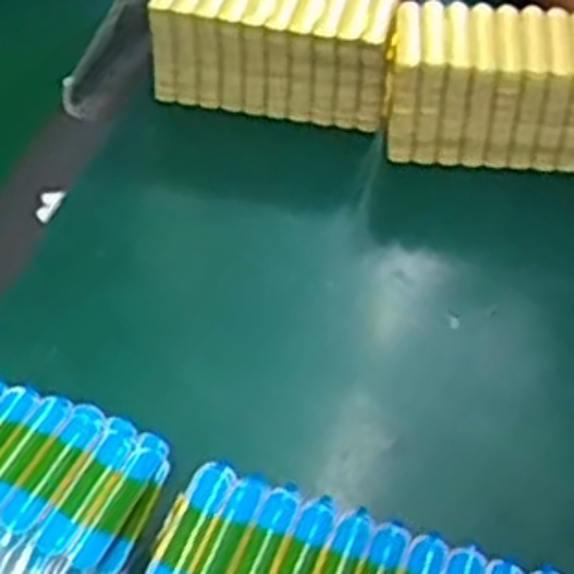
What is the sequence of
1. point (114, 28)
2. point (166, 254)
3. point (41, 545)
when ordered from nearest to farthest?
point (41, 545)
point (166, 254)
point (114, 28)

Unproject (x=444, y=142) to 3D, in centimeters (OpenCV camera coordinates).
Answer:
(10.2, -9.3, 73.3)

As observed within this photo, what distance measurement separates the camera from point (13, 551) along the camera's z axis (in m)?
0.43

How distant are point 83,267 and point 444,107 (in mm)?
249

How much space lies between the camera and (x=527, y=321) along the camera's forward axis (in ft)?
2.14

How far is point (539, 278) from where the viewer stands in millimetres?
689

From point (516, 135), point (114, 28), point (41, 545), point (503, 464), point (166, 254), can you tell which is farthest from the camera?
point (114, 28)

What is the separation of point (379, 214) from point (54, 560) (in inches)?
13.67

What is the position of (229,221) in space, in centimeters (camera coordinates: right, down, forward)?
(-3.5, -3.9, 67.3)

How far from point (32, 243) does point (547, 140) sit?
1.092 ft

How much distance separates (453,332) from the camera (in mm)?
617

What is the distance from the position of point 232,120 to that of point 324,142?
0.215 ft

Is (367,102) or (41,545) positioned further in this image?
(367,102)

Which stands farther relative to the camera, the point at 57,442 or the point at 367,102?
the point at 367,102

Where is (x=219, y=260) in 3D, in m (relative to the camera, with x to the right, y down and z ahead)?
(-0.038, -0.015, 0.642)

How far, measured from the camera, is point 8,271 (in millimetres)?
666

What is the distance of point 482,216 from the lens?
2.391 ft

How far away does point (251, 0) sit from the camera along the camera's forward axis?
29.21 inches

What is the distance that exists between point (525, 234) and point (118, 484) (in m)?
0.36

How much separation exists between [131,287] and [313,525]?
0.22 metres

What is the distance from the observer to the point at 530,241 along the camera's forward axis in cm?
71.7

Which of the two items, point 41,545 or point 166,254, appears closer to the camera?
point 41,545

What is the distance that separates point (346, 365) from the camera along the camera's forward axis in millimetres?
600
